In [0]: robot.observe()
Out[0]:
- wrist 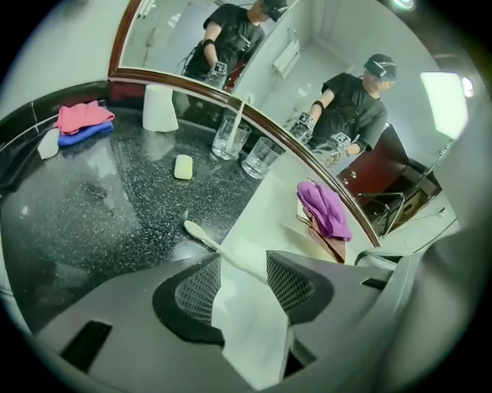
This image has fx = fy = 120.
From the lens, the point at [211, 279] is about 0.090 meters away.
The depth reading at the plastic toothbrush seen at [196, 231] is 0.150 meters.
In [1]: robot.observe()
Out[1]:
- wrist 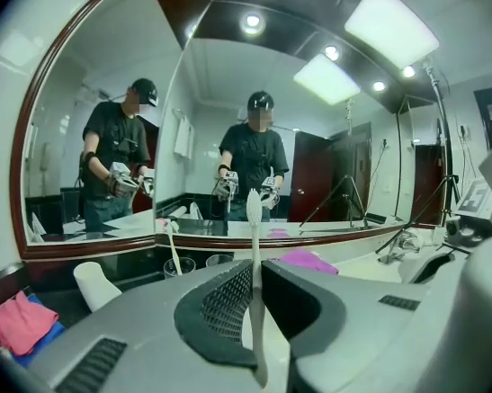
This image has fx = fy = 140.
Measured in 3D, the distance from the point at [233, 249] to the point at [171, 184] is 1.072 meters.
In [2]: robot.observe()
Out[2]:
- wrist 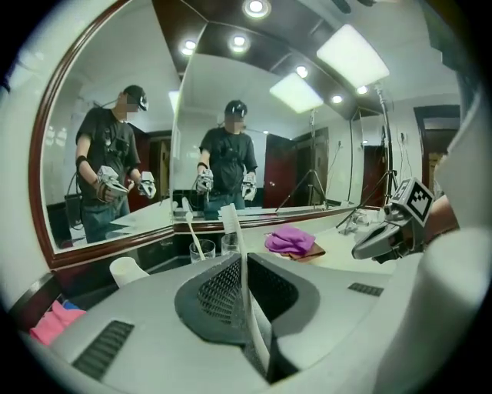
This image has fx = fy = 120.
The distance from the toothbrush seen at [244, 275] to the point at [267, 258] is 0.030 meters.
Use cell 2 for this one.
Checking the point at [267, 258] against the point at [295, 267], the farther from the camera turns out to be the point at [267, 258].
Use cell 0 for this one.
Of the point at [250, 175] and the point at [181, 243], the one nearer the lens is the point at [181, 243].
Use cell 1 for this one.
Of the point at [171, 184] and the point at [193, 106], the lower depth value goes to the point at [171, 184].
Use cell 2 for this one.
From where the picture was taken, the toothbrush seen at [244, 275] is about 0.096 meters away.
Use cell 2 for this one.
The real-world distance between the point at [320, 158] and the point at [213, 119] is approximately 1.788 meters.
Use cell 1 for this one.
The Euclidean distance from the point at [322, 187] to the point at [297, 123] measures 1.062 meters.
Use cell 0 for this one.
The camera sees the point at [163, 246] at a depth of 0.122 meters.
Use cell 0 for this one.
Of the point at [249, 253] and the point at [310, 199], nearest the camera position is the point at [249, 253].
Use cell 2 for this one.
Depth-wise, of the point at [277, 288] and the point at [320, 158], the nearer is the point at [277, 288].
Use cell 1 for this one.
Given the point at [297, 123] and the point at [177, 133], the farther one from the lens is the point at [297, 123].
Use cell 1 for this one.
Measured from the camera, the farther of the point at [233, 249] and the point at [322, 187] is the point at [322, 187].
